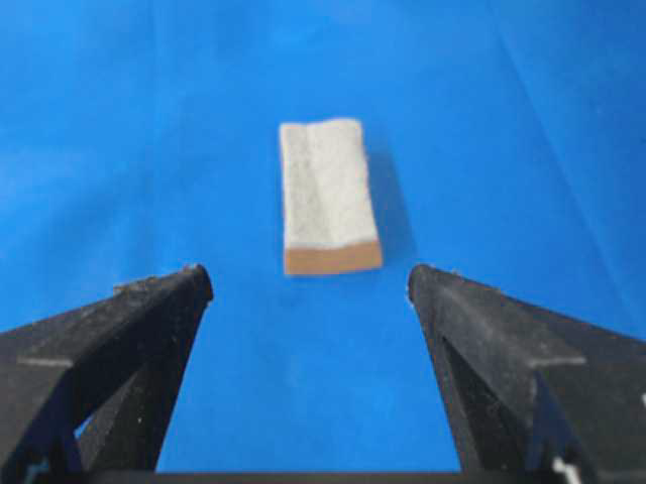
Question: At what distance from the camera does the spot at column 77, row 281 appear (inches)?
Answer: 16.0

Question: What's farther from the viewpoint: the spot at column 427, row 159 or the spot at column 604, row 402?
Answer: spot at column 427, row 159

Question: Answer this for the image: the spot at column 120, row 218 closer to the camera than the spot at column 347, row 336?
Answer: no

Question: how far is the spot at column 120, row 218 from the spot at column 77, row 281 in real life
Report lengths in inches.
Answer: 2.1

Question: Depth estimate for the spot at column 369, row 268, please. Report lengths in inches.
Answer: 15.6

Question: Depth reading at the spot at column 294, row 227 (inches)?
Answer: 15.0

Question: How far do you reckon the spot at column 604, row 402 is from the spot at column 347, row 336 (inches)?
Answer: 11.6

